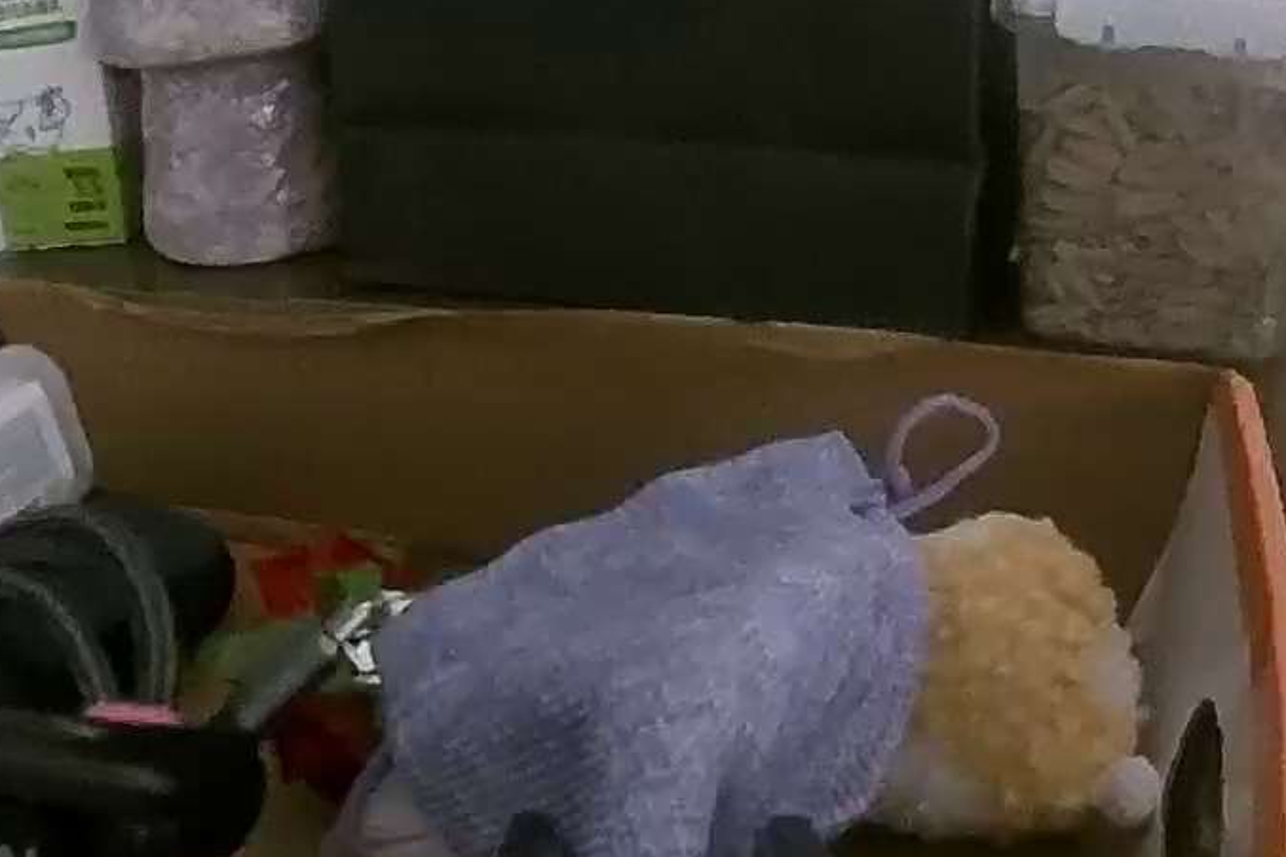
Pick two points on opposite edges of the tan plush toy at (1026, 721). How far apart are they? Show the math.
Real span ≈ 5.6 cm
Edge pixels: (1008, 843), (1057, 528)
Span in pixels = √((1057 − 1008)² + (843 − 528)²) = 319 px
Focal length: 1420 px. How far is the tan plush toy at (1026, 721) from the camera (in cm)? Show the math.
Depth = focal length × real span / span in pixels = 1420 × 5.6 / 319 = 24.9 cm
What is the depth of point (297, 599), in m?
0.27
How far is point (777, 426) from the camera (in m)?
0.31
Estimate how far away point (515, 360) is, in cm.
32.0
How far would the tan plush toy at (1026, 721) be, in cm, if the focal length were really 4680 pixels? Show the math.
Depth = focal length × real span / span in pixels = 4680 × 5.6 / 319 = 82.2 cm
